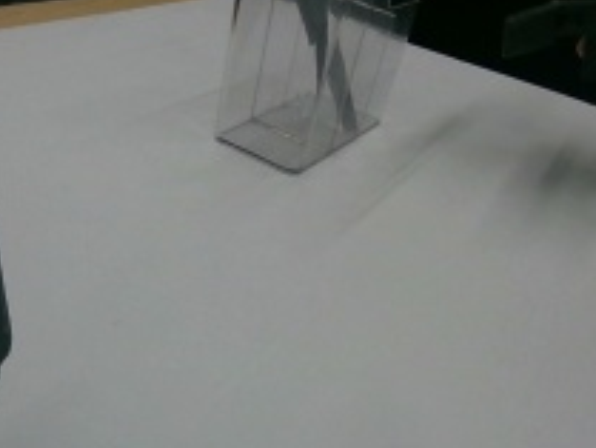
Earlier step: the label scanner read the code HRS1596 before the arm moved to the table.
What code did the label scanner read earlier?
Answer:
The label scanner read the code HRS1596.
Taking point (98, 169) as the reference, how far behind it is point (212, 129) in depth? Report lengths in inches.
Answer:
About 2.7 in.
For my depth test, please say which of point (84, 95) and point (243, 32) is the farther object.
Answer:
Point (84, 95).
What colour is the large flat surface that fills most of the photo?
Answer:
White or light grey
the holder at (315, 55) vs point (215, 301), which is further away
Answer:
The holder at (315, 55).
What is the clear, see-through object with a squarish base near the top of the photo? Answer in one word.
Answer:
Container
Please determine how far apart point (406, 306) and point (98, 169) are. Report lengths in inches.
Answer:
About 6.7 in.
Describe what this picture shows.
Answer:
A clear plastic container with something dark grey inside stands on a pale tabletop, with dark shapes at the edges of the view.
